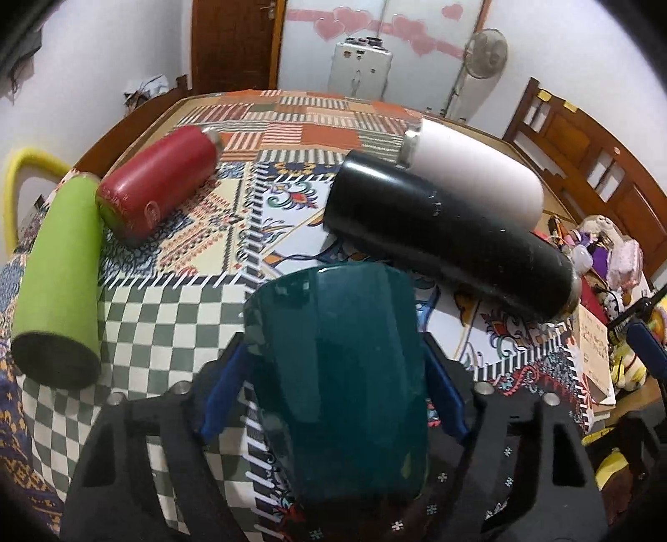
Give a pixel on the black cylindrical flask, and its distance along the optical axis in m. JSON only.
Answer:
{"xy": [450, 242], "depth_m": 0.141}

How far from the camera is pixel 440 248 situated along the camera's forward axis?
0.145m

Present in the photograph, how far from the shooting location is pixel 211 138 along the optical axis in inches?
7.54

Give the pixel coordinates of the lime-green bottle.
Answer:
[62,271]

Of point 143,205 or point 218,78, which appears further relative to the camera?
point 218,78

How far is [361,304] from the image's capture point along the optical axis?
0.078m

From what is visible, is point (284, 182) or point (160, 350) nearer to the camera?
point (160, 350)

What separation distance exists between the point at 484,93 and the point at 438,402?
2.185 metres

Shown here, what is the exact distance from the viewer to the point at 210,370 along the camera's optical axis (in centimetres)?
8.2

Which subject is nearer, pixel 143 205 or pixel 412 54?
pixel 143 205

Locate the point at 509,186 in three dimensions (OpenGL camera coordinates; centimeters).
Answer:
(14.1, 6.6, -16.3)

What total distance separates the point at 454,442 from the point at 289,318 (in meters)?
0.119

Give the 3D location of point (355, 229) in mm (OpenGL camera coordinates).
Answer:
(13, 24, -155)

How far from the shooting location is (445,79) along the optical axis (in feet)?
5.116

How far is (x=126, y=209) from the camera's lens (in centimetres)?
12.9

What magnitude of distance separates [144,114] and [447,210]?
41.16 inches

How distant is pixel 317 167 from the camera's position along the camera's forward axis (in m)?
0.256

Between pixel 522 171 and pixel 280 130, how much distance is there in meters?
0.716

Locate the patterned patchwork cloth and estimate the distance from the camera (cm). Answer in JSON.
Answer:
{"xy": [175, 308], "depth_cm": 13.8}

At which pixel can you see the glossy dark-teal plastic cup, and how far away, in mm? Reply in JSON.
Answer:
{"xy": [338, 359], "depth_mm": 73}

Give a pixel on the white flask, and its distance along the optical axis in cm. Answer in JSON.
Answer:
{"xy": [475, 179], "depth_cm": 16.7}

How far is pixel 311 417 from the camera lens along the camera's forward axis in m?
0.073
